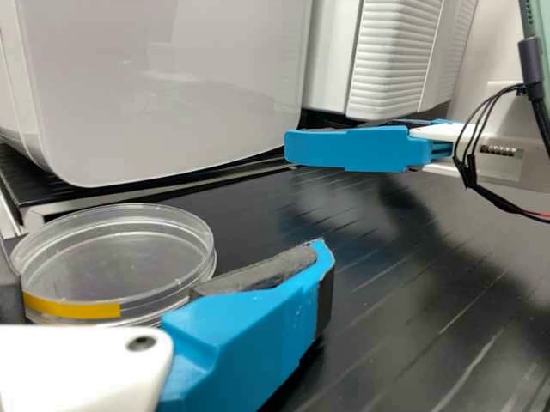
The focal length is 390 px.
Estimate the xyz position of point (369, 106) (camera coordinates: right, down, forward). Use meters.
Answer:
(0.106, -0.106, 0.427)

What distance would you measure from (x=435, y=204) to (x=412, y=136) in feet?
0.253

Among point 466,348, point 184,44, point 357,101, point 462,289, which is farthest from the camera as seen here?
point 357,101

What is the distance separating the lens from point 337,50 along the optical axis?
421mm

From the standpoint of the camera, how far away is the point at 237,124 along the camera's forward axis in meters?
0.363

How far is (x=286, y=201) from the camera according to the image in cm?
31.3

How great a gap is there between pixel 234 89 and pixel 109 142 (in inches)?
4.81

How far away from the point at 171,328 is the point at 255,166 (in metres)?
0.318

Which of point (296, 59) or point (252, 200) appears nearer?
point (252, 200)

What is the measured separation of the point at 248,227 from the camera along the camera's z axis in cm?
26.7

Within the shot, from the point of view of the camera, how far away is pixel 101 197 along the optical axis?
304 millimetres

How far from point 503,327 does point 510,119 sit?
13.1 cm

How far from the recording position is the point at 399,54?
0.413 m

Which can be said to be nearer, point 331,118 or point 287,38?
point 287,38

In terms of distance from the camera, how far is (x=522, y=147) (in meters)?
0.237

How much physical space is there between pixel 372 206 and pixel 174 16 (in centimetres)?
20.8

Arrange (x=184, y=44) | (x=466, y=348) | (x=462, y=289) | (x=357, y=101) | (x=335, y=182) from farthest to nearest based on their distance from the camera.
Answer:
(x=357, y=101) → (x=335, y=182) → (x=184, y=44) → (x=462, y=289) → (x=466, y=348)

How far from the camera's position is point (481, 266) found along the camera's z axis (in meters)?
0.242

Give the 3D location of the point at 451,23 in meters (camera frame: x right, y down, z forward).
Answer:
(0.232, -0.233, 0.504)

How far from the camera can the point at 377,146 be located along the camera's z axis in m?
0.288

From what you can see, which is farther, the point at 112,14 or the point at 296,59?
the point at 296,59

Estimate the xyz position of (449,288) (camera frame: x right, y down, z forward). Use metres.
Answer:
(0.099, 0.048, 0.217)

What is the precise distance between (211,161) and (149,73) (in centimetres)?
9.9
